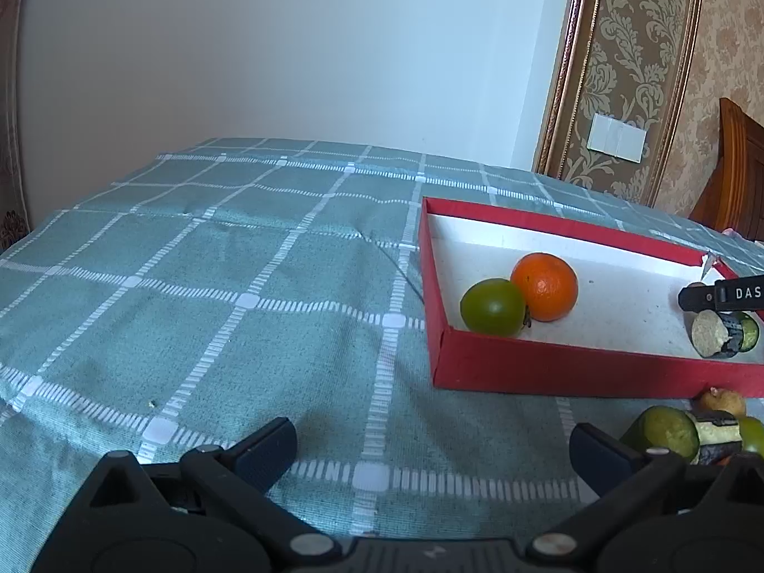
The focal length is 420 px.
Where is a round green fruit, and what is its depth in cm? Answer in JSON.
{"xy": [492, 305], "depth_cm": 21.0}
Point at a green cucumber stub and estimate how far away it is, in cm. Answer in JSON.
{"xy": [662, 425], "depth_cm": 14.7}
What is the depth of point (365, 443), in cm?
15.8
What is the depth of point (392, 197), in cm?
41.6
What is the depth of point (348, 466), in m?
0.147
